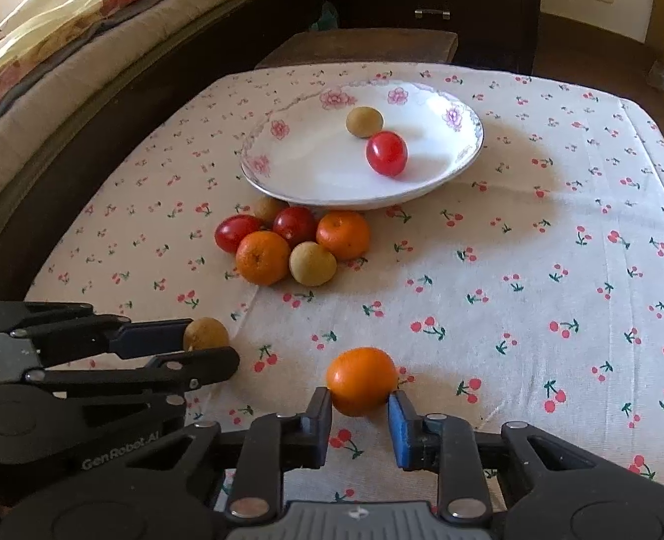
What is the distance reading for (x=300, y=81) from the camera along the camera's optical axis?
425 millimetres

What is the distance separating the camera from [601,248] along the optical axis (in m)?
0.20

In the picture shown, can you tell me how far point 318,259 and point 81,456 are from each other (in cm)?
16.1

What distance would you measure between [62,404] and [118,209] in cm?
28.1

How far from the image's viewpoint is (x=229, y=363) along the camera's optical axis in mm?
183

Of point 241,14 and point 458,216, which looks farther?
point 241,14

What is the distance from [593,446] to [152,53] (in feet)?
2.11

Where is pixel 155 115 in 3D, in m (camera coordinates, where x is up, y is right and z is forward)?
(0.224, -0.251, 0.450)

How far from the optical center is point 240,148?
1.129ft

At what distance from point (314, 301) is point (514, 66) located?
97.0cm

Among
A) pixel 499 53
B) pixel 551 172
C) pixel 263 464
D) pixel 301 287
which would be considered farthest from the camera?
pixel 499 53

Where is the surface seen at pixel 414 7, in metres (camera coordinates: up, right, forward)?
(0.700, 0.199, 0.778)

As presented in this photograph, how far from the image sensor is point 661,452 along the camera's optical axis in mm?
118

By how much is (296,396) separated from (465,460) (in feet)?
0.43

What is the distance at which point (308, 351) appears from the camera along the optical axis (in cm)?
20.3

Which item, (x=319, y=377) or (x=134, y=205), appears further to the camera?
(x=134, y=205)

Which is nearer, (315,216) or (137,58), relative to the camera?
(315,216)

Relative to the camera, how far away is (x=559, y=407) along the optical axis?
0.15m

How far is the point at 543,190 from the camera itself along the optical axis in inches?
9.52

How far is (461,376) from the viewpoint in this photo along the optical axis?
177mm

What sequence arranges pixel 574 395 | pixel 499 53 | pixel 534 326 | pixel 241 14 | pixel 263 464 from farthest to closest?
pixel 499 53
pixel 241 14
pixel 534 326
pixel 574 395
pixel 263 464

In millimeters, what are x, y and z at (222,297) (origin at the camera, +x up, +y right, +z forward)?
(-17, -73, 238)

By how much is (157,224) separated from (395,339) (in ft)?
0.75
